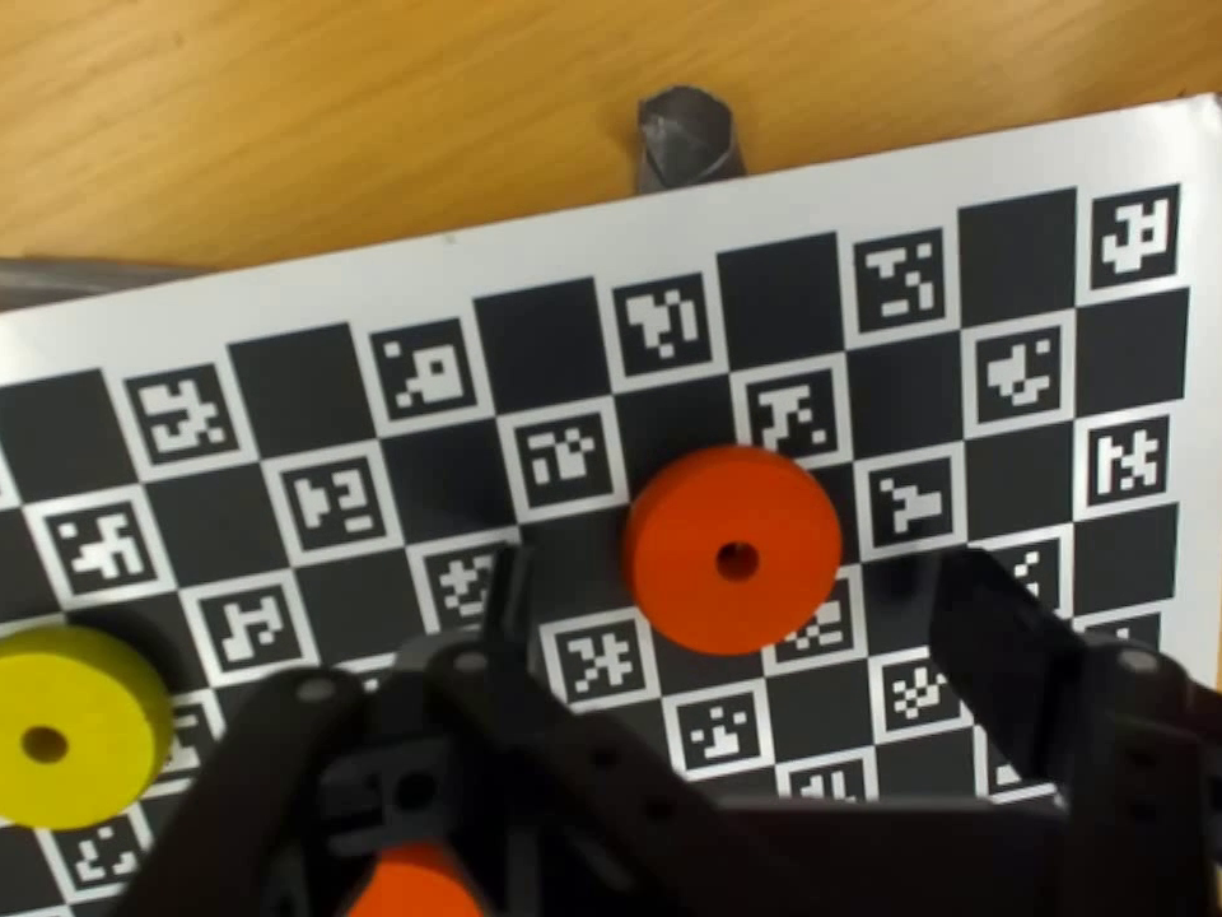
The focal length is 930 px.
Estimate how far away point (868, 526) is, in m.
0.17
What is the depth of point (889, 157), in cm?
14.8
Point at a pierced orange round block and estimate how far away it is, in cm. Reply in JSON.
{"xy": [691, 535], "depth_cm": 15.5}
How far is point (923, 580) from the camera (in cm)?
17.3
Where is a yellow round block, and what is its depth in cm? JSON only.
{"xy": [64, 688], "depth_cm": 15.5}
